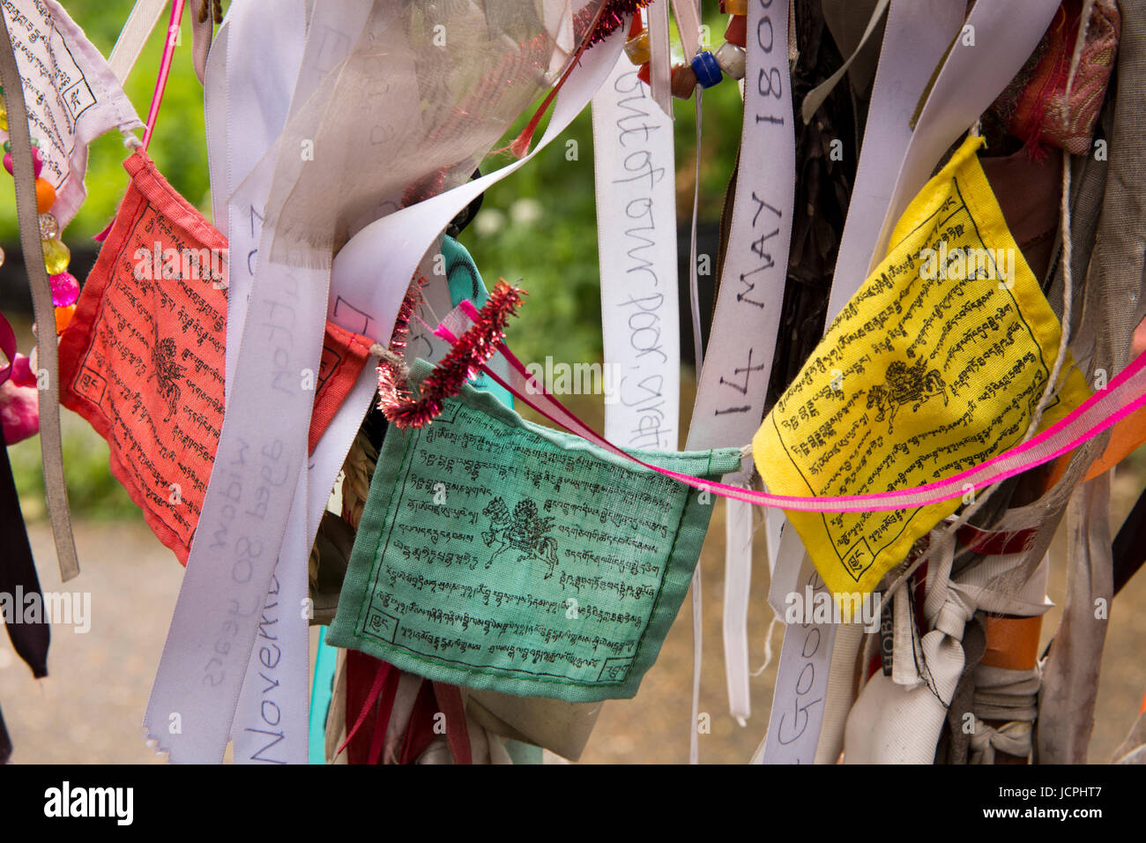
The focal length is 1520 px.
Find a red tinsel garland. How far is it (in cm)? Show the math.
Pixel: (450, 365)
Edges: (384, 414), (524, 290)
Size in pixels = sqrt((524 - 384)^2 + (414 - 290)^2) = 187 px
Physical size: about 5.3 cm
Depth = focal length * physical size / size in pixels = 1520 * 5.3 / 187 = 43.1 cm
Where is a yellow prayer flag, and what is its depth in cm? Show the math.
Pixel: (917, 378)
Edges: (817, 568), (982, 141)
Size in pixels = sqrt((982 - 817)^2 + (568 - 141)^2) = 458 px
Physical size: about 13.3 cm
Depth = focal length * physical size / size in pixels = 1520 * 13.3 / 458 = 44.1 cm
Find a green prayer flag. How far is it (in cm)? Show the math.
Pixel: (523, 553)
Edges: (351, 560), (698, 549)
Size in pixels = sqrt((698 - 351)^2 + (560 - 549)^2) = 347 px
Physical size: about 10.6 cm
Depth = focal length * physical size / size in pixels = 1520 * 10.6 / 347 = 46.4 cm
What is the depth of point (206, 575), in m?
0.453
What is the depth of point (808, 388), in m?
0.441
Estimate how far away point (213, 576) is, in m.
0.454
